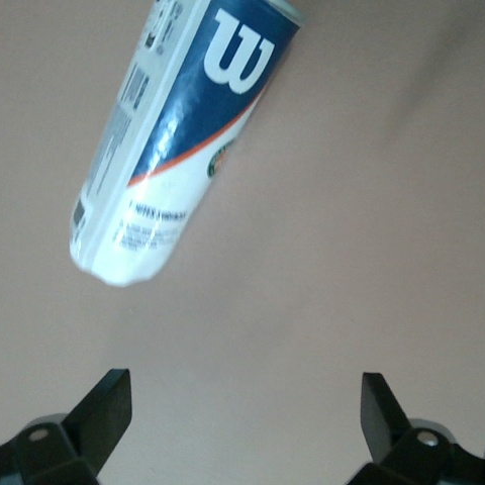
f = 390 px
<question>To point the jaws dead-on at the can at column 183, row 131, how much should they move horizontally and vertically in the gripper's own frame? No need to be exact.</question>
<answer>Left: 4 centimetres and up: 12 centimetres</answer>
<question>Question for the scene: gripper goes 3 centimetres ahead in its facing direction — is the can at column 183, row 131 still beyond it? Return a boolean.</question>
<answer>True</answer>
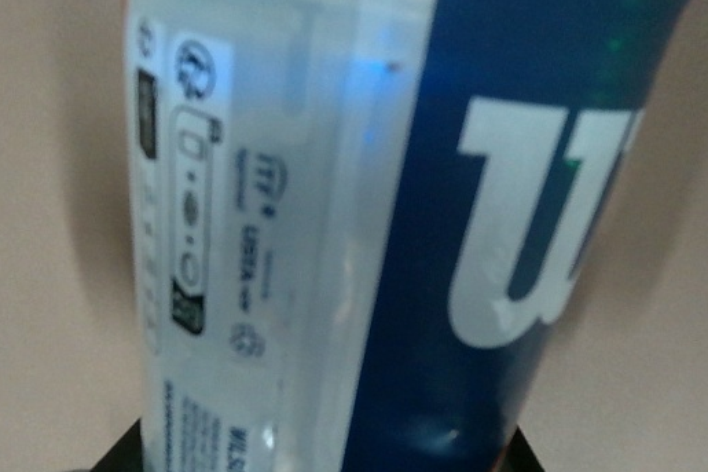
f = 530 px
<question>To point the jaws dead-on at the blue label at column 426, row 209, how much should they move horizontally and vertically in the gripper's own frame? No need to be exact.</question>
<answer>Right: 2 centimetres and up: 7 centimetres</answer>
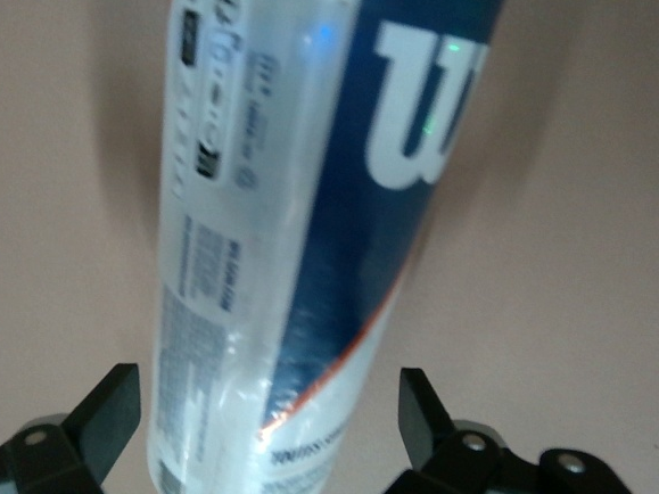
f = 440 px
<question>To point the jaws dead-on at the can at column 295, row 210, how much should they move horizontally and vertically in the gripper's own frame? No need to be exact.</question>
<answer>Right: 1 centimetre and up: 7 centimetres</answer>
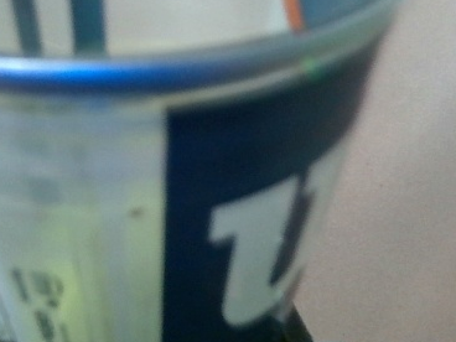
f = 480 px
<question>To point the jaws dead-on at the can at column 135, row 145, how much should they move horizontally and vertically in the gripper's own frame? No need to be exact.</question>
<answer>Right: 1 centimetre and up: 7 centimetres</answer>
